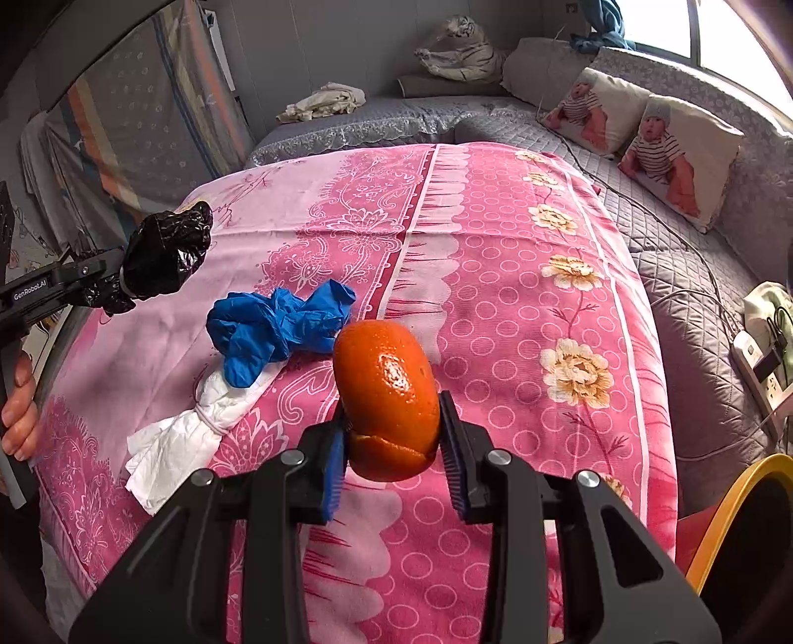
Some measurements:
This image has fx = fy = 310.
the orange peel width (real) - 1.3 inches
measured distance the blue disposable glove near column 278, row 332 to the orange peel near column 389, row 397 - 4.3 inches
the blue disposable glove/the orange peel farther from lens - the blue disposable glove
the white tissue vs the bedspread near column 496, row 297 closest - the white tissue
